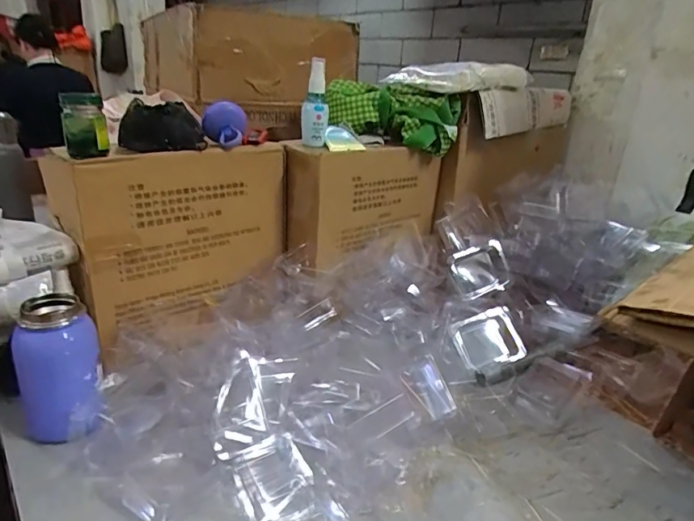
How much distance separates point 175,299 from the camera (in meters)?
0.650

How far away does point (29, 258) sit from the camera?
532 millimetres

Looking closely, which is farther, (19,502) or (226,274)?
(226,274)

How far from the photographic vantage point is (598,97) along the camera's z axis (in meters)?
0.968

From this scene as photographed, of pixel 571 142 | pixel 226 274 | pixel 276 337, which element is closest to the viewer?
pixel 276 337

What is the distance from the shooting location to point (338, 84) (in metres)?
0.826

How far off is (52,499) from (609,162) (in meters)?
1.042

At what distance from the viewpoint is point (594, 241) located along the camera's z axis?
0.842 m

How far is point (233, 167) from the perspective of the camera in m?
0.643

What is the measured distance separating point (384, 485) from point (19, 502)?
1.090ft

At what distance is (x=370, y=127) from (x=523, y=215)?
0.295 m

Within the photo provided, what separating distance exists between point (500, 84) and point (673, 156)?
0.361 m

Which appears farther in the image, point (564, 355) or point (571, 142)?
point (571, 142)

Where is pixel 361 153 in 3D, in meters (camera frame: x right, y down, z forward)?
(0.021, -0.158, 0.706)

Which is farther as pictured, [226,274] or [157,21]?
[157,21]

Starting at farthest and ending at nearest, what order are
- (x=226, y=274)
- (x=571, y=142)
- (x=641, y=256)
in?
(x=571, y=142) > (x=641, y=256) > (x=226, y=274)

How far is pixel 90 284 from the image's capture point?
0.580 metres

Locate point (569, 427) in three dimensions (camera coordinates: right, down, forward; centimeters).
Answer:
(26.7, 20.0, 57.4)

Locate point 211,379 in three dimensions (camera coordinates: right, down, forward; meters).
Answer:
(-0.154, 0.135, 0.544)

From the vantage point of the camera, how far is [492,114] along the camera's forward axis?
31.27 inches

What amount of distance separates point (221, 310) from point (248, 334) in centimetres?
8.6

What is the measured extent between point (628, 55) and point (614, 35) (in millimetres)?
52

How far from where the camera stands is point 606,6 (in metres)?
0.930
